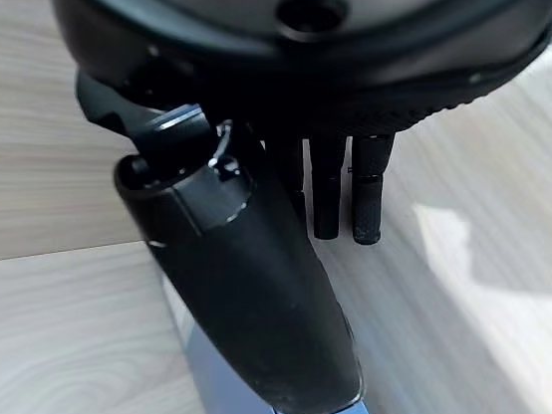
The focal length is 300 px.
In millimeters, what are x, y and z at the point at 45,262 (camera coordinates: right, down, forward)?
(-261, 63, 351)

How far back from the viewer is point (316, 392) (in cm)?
8.1

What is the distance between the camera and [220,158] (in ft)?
0.184

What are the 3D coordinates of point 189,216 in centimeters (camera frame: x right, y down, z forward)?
(-1.6, 0.2, 5.5)

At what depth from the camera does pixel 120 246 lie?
395 mm

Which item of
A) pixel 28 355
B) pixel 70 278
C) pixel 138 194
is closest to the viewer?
pixel 138 194

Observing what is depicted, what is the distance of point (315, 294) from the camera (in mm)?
73

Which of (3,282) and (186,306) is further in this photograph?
(3,282)

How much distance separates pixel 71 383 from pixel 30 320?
0.256 ft

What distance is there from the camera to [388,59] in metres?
0.045

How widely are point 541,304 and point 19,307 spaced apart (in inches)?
16.67

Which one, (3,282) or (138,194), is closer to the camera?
(138,194)

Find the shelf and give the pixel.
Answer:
[488,197]

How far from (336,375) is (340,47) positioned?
0.079 meters

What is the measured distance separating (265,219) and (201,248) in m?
0.014

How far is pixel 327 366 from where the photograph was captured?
7.9cm

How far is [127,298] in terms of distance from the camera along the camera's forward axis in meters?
0.358

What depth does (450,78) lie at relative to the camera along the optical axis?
50 millimetres
